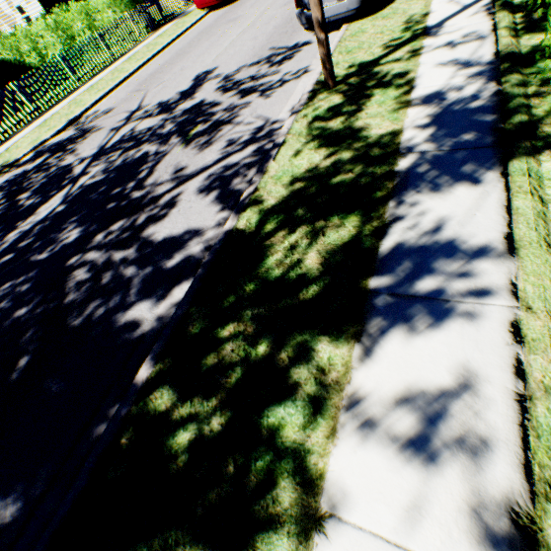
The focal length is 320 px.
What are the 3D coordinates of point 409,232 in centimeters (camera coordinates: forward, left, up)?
(329, -141, 46)

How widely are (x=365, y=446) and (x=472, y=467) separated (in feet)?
2.16

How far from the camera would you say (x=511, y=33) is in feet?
17.0

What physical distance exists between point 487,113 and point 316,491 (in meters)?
4.80

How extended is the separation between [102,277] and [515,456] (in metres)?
5.03

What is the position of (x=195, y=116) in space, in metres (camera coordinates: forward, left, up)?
(7.61, 1.94, 3.87)

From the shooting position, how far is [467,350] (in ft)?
7.96

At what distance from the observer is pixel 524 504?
1835mm

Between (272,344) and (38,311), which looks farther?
(38,311)

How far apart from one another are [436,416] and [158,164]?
6.50 meters

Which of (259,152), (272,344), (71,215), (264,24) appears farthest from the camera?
(264,24)

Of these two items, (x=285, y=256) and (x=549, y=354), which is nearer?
(x=549, y=354)

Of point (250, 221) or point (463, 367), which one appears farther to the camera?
point (250, 221)

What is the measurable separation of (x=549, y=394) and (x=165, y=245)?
4.53 meters

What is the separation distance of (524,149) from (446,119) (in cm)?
116

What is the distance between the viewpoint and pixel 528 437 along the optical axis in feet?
6.57

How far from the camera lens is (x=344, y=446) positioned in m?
2.31

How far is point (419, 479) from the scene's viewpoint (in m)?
2.06

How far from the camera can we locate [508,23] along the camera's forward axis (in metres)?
5.36

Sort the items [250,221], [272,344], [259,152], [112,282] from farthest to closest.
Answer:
[259,152]
[112,282]
[250,221]
[272,344]

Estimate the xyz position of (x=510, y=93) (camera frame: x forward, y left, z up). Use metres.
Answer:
(4.15, -3.18, 2.47)

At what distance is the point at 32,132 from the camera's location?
37.1ft

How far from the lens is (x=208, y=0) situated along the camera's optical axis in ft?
50.2
